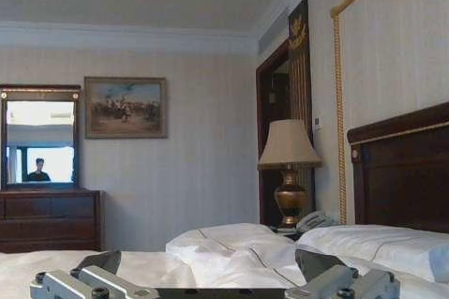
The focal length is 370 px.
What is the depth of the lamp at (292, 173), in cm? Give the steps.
Actual size ~ 59.8 cm
Edges: (275, 121), (304, 205)
Apparent size = sqrt((304 - 275)**2 + (205 - 121)**2) = 89 px
Distance from the camera = focal length * actual size / apparent size = 370 * 59.8 / 89 = 248.6 cm
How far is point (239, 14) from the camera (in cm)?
345.4
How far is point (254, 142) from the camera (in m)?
3.81
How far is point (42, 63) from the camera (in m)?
3.52
